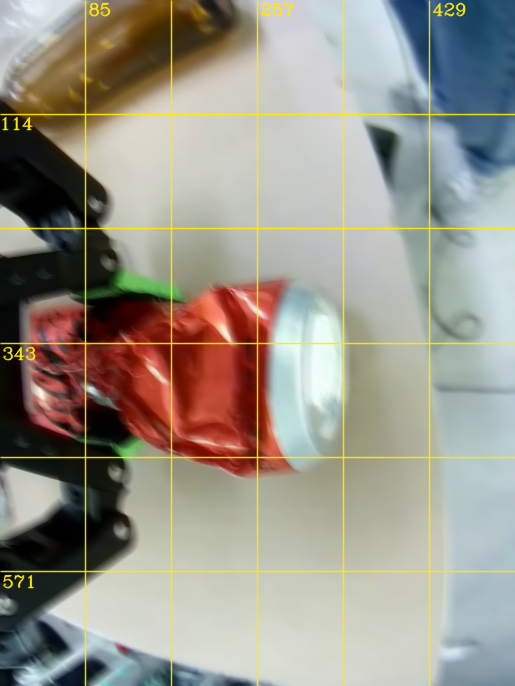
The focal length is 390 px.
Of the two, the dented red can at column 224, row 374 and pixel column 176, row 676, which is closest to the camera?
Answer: the dented red can at column 224, row 374
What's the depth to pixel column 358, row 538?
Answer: 12.6 centimetres
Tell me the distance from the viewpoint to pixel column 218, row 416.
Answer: 9.6 centimetres
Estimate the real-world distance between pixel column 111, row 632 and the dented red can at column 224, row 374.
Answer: 21.8 centimetres
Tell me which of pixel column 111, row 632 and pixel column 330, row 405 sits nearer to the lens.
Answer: pixel column 330, row 405
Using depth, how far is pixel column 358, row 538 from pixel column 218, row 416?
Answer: 7.6 centimetres
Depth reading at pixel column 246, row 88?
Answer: 13.6 centimetres
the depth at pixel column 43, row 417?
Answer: 12.0 centimetres
